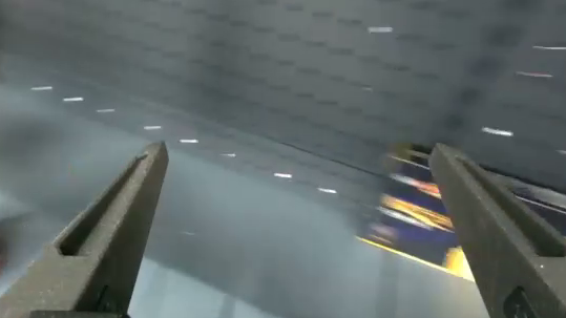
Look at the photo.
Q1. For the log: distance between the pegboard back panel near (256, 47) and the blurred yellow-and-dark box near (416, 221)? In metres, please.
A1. approx 0.222 m

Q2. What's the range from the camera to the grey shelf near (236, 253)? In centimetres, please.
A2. Looks like 33.4 cm.

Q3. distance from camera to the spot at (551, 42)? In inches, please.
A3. Roughly 10.8 in from the viewpoint.

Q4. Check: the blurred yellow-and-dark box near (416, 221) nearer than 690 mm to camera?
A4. yes

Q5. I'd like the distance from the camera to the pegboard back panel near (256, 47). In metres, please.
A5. 0.331 m.

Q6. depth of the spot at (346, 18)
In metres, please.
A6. Looks like 0.307 m.

